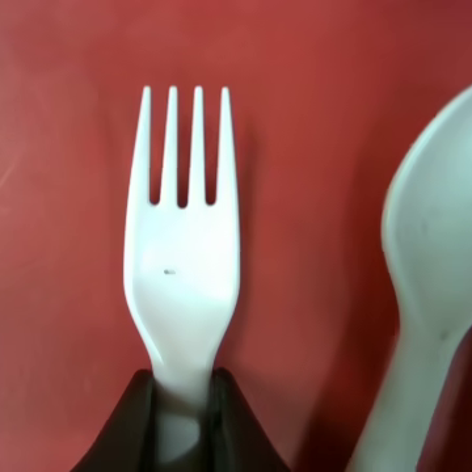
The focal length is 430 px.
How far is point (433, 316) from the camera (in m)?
0.090
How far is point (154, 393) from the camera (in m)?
0.085
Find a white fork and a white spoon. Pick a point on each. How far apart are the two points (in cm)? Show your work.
White fork: pixel (180, 240), depth ≈ 9.2 cm
White spoon: pixel (466, 189), depth ≈ 9.0 cm
Offset in the image plane ≈ 6.2 cm
Depth offset = 9.2 - 9.0 = 0.2 cm
Straight-line distance = √(offset in the image plane² + depth offset²) = √(6.2² + 0.2²) = 6.2 cm
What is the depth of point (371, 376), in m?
0.099
